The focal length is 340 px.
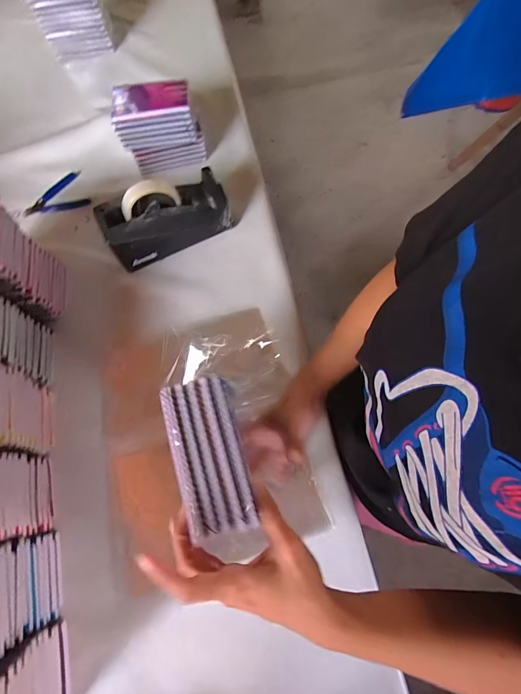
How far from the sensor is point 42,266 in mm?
516

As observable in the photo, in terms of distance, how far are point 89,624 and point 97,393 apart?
0.277 metres

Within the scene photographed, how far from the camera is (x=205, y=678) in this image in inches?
16.32

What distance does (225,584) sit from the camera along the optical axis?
0.266 meters

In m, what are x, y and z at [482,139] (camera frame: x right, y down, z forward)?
(0.991, -0.924, 1.470)

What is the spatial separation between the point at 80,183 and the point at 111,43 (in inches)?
15.29

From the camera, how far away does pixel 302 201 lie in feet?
5.481

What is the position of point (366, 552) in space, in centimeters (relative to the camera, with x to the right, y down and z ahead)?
(12.9, 24.9, 42.8)

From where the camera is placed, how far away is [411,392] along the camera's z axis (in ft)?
0.860

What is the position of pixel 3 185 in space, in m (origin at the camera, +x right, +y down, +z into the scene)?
(-0.510, -0.322, 0.664)

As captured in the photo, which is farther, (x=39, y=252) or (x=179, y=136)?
(x=179, y=136)

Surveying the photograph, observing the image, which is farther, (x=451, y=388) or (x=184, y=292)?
(x=184, y=292)

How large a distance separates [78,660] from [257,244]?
0.596 m

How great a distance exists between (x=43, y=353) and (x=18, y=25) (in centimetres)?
79.4

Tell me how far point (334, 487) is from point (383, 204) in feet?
4.722

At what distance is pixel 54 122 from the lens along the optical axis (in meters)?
0.754

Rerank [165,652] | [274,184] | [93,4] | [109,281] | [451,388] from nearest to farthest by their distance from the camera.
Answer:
[451,388]
[165,652]
[109,281]
[93,4]
[274,184]

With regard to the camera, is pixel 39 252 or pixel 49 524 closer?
pixel 49 524

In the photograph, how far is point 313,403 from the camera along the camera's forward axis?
0.424 metres

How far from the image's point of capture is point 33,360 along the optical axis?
1.585ft

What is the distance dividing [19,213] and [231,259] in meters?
0.417

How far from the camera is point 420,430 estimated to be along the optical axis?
25.7cm

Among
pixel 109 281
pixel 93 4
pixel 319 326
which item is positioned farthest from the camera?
pixel 319 326
